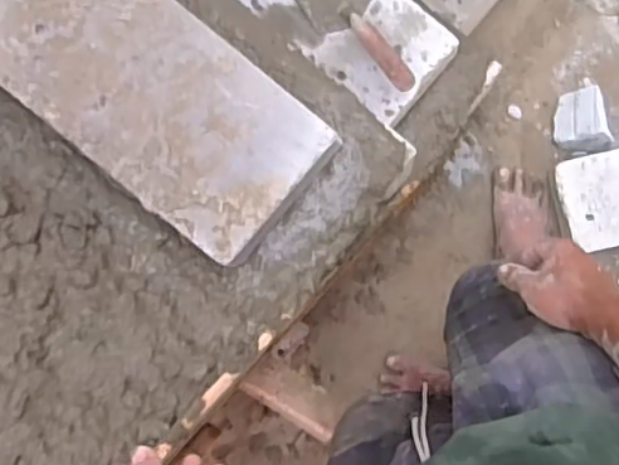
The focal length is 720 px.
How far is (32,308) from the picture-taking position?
2.833ft

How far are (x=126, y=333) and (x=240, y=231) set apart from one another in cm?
16.9

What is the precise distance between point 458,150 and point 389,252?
24.4 cm

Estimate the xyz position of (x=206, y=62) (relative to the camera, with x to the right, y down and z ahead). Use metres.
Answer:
(-0.114, -0.202, 0.883)

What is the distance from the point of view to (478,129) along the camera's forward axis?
1.413 metres

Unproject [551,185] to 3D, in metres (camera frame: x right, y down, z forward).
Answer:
(0.480, -0.093, 1.361)

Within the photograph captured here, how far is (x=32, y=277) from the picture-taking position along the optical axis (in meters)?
0.886

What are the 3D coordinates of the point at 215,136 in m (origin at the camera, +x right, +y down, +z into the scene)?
(-0.103, -0.114, 0.875)

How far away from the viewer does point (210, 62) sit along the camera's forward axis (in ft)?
2.893

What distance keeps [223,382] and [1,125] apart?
1.411 ft

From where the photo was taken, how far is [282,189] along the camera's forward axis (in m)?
0.864

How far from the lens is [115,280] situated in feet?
2.980

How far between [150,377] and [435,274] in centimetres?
70.4

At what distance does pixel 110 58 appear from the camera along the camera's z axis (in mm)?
896

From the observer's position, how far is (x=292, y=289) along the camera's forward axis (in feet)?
3.068

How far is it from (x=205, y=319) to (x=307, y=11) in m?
0.503

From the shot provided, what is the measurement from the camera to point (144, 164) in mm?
885
